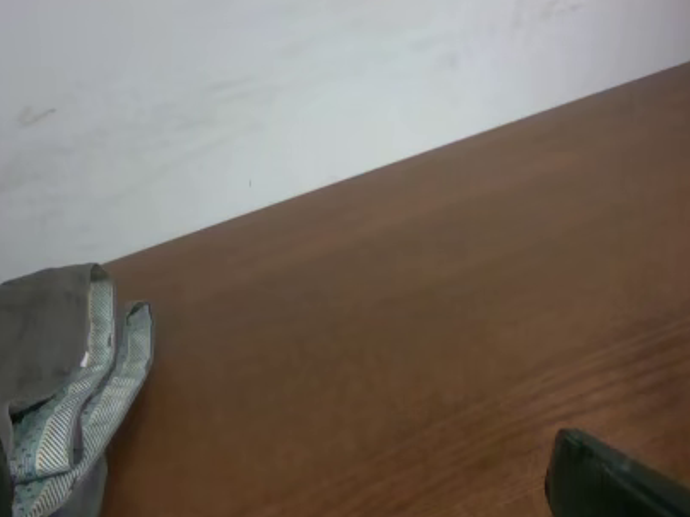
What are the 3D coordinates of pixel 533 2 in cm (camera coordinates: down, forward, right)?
(-29.7, 67.1, 21.6)

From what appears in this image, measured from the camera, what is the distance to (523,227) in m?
0.499

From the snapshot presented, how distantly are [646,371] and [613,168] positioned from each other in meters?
0.290

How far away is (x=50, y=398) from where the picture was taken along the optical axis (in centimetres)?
33.5

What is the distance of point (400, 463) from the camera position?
0.304 metres

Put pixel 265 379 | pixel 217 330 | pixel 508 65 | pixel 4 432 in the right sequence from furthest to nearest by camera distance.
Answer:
pixel 508 65 → pixel 217 330 → pixel 265 379 → pixel 4 432

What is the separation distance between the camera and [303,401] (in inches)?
14.08

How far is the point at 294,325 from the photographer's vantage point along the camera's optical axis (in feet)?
1.415

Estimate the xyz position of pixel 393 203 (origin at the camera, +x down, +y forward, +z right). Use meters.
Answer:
(-0.057, 0.588, 0.049)

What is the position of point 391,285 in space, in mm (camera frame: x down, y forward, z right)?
(22, 455, 36)

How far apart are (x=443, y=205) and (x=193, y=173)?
0.266m

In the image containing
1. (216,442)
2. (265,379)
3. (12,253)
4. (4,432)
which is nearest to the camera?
(4,432)

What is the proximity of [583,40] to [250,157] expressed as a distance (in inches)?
17.39

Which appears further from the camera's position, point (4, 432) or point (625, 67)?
point (625, 67)

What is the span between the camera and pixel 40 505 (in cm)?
26.8

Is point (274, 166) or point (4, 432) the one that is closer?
point (4, 432)

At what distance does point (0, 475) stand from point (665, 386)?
332 mm

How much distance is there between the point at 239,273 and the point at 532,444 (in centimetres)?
30.5

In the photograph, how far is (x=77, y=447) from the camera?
30.4cm

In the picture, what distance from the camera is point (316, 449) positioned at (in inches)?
12.62

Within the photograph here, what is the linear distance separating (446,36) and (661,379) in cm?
45.6

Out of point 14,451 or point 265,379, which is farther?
point 265,379

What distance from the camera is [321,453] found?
0.319 metres
